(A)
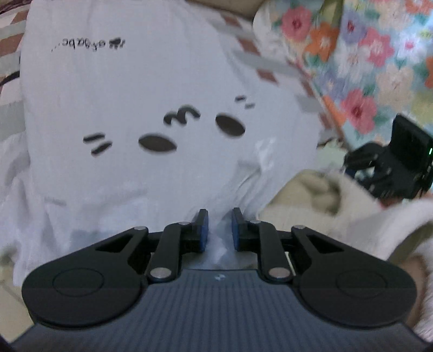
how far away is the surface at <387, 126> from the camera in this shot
505 mm
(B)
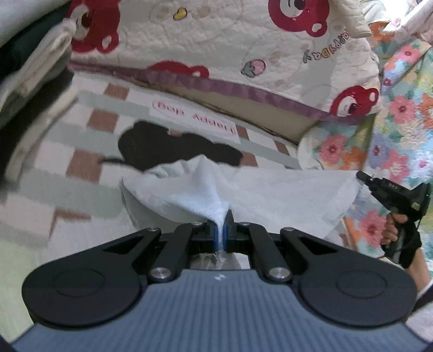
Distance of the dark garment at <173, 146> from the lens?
480 mm
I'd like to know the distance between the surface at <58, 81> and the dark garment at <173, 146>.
321 mm
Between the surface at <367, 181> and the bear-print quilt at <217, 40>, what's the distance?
533 mm
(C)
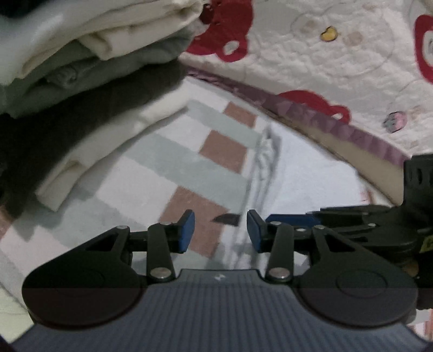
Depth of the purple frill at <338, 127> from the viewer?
440 mm
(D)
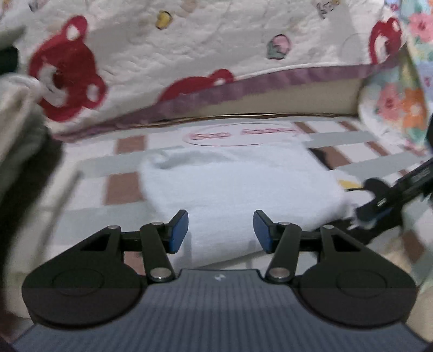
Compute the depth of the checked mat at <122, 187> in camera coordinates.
293 mm
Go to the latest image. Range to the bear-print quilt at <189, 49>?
384 mm
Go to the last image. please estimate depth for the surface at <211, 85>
451 mm
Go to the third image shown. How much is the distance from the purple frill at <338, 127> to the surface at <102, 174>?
506 mm
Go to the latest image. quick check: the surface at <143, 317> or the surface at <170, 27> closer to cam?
The surface at <143, 317>
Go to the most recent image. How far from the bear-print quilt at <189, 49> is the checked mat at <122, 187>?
317 mm
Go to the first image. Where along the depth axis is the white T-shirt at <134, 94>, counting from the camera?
266 mm
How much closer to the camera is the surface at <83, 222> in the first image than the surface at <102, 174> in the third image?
32 mm
